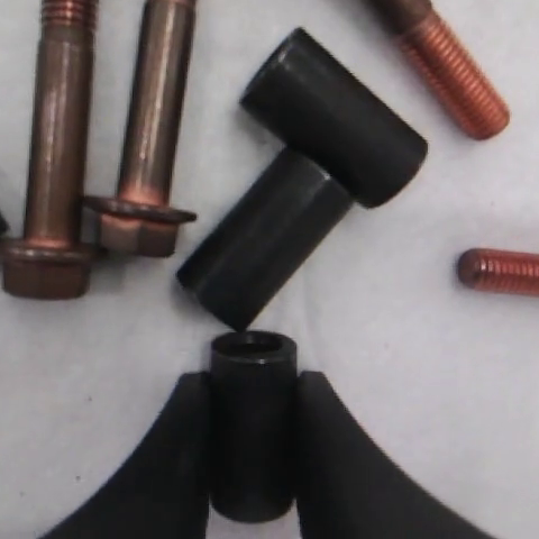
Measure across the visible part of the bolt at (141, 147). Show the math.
Physical span ≈ 4.2 cm
Endpoints: (141, 21), (141, 255)
Span in the image = 255 - 21 = 234 px
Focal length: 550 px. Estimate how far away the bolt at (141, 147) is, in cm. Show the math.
Depth = focal length · physical span / span in the image = 550 · 4.2 / 234 = 9.9 cm
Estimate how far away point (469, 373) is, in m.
0.134
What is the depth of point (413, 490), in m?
0.078
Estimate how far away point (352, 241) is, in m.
0.121
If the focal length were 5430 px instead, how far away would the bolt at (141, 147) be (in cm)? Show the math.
Depth = focal length · physical span / span in the image = 5430 · 4.2 / 234 = 97.5 cm
